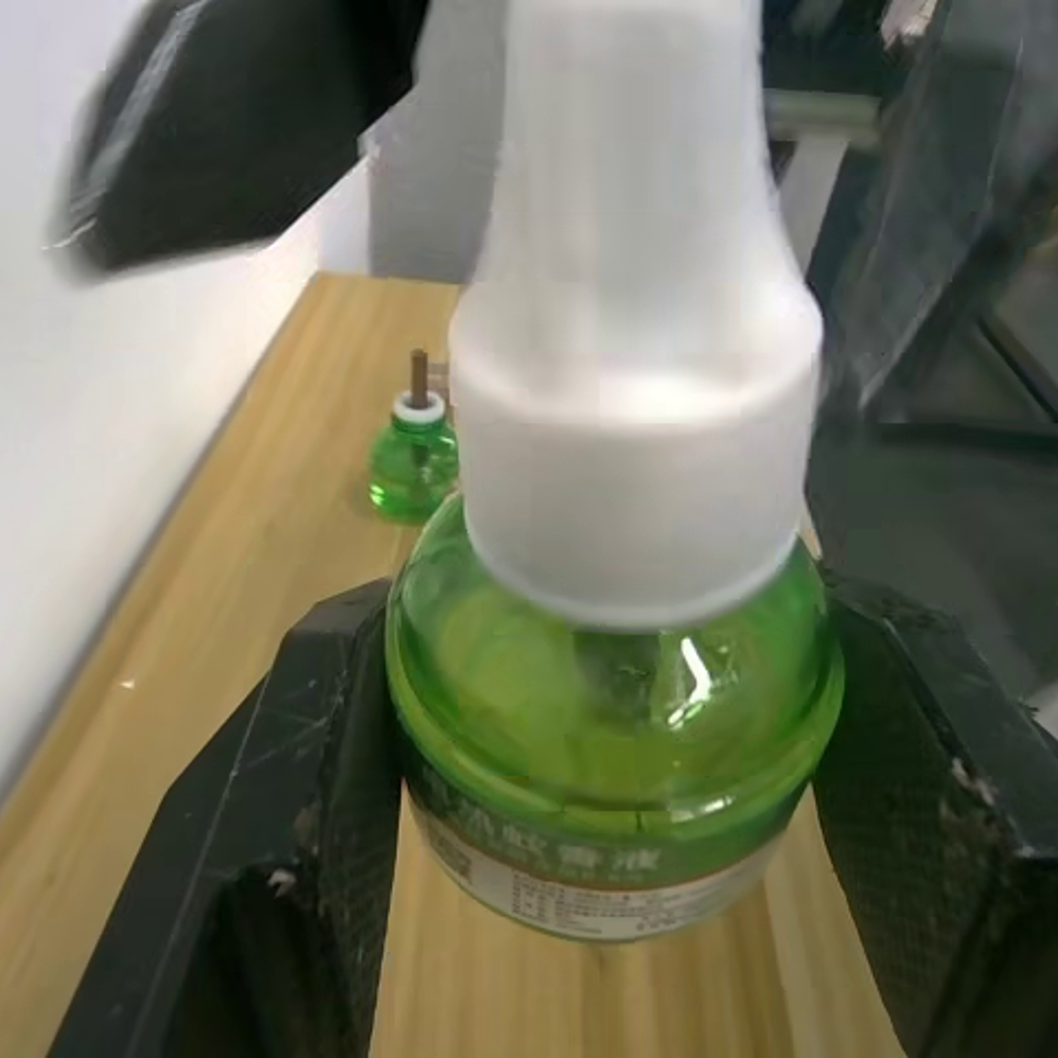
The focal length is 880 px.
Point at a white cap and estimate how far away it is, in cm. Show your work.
Pixel: (640, 331)
Endpoints: (457, 315), (816, 315)
Apparent size = 816 - 457 = 359 px
Actual size ~ 2.4 cm
Depth = focal length * actual size / apparent size = 880 * 2.4 / 359 = 5.9 cm
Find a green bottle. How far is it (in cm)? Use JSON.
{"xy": [613, 666], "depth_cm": 6.6}
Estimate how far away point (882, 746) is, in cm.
7.1
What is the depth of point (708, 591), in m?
0.063
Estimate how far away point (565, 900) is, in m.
0.073
